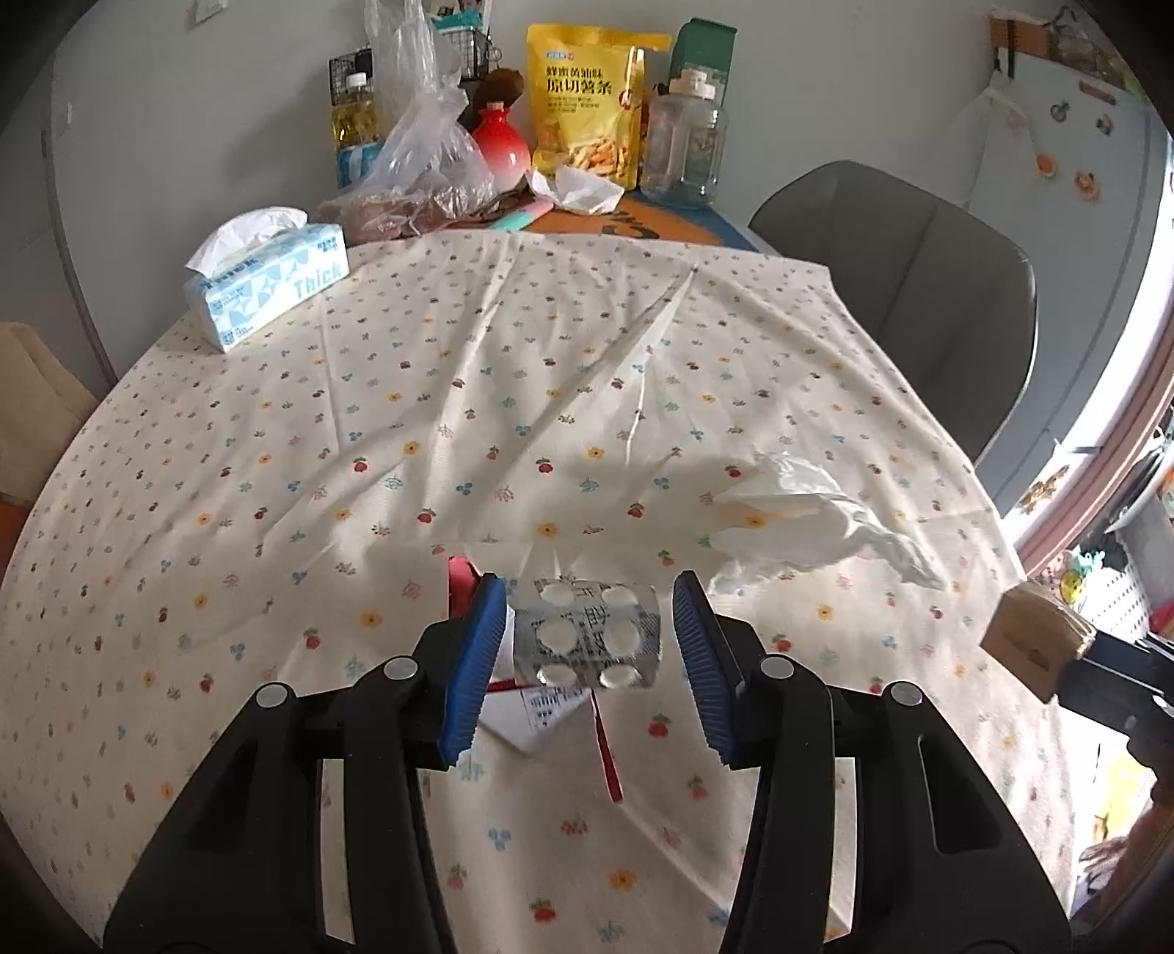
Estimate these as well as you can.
- Is the crumpled white tissue's pixel column index in the image lower than the silver pill blister pack's?
a) yes
b) no
- b)
- Someone directly behind the camera, looking where it looks, wants to face the tissue box at pixel 268,283. Should they turn right or left?
a) left
b) right
- a)
- Turn this picture through a half turn: is the crumpled white tissue then on the right or left of it?
a) left
b) right
- a)
